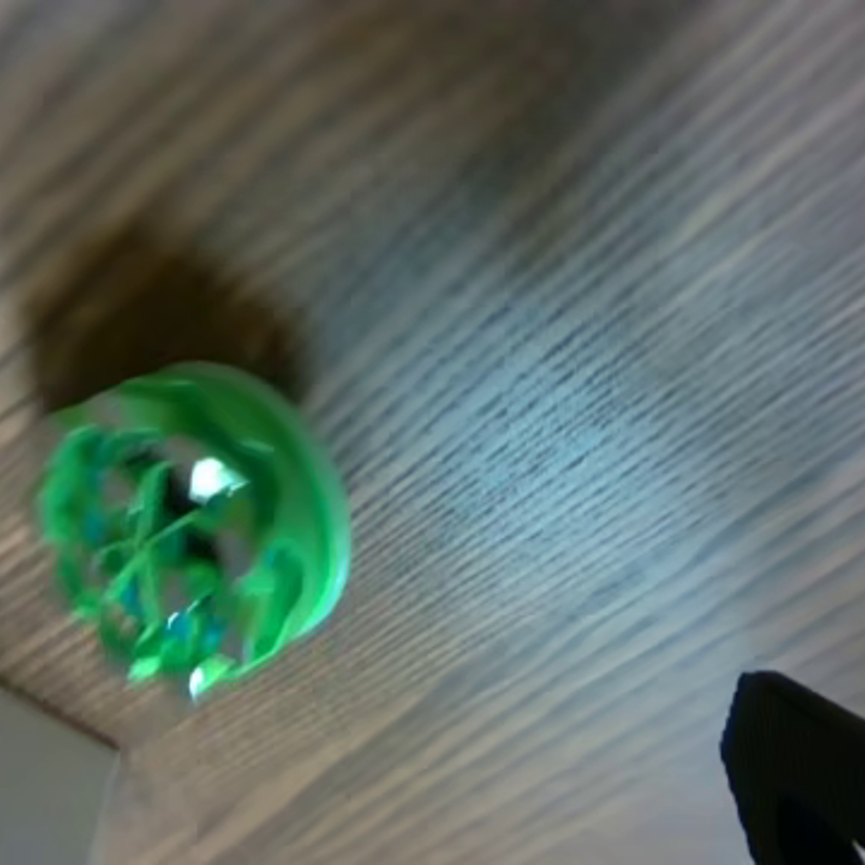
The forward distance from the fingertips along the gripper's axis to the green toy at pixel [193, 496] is 27mm.
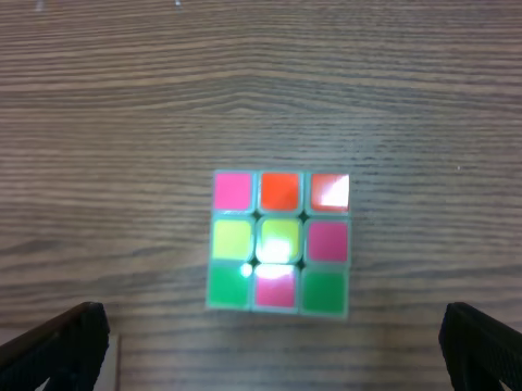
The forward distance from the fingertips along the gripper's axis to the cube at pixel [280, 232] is 47mm.
